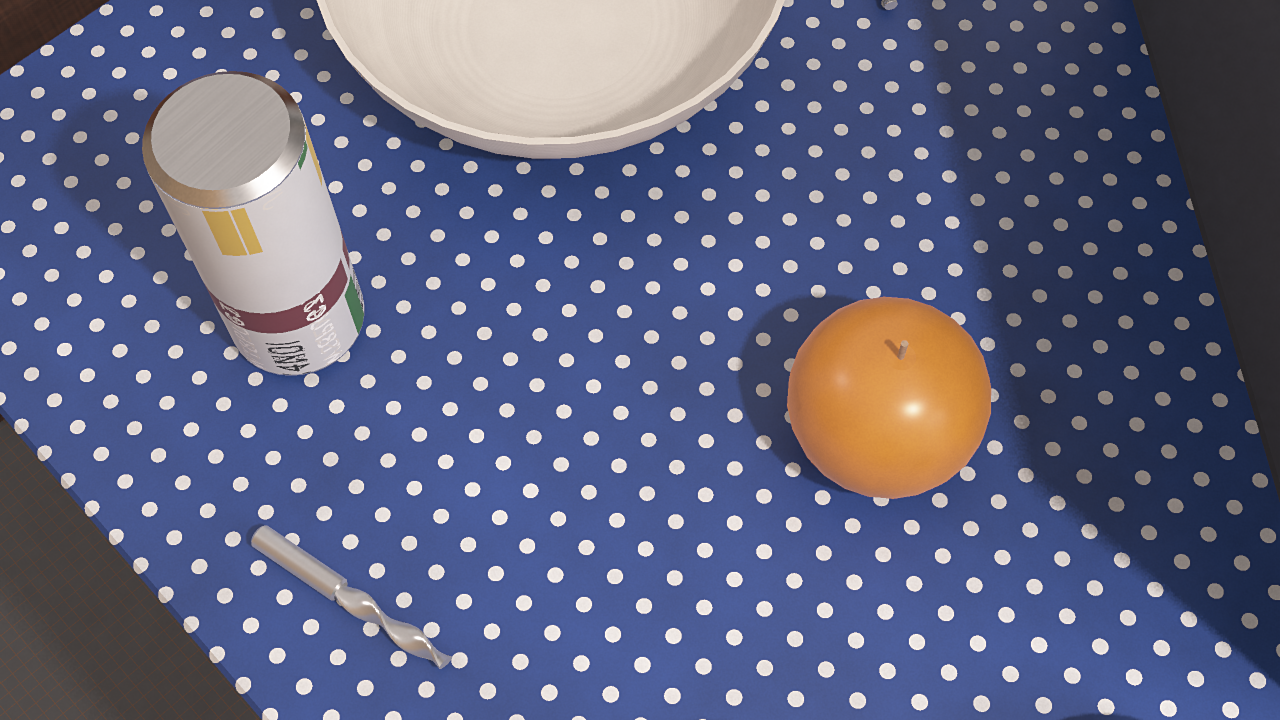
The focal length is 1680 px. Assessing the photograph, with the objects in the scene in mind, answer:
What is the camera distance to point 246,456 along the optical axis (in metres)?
0.64

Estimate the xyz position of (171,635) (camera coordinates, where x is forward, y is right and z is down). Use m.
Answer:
(1.413, -0.394, 0.232)

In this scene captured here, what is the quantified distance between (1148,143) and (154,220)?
412 mm

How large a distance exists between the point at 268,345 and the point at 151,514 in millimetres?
78

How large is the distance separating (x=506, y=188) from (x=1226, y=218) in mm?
283

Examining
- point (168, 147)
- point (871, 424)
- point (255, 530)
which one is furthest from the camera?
point (255, 530)

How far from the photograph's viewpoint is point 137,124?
2.321ft

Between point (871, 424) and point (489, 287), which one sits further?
point (489, 287)

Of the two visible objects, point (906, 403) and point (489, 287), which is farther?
point (489, 287)

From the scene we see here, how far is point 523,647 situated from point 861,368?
6.22 inches

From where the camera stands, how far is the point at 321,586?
61.0 centimetres

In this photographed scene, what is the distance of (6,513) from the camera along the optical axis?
1.46 m

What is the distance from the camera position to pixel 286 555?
614 mm

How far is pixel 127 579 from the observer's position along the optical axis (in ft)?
4.71

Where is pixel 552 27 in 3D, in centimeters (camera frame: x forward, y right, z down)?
(72.3, -3.8, -14.3)

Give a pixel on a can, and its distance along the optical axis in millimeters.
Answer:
(256, 219), 549 millimeters

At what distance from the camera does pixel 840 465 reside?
0.59m

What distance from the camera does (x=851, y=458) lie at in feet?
1.93
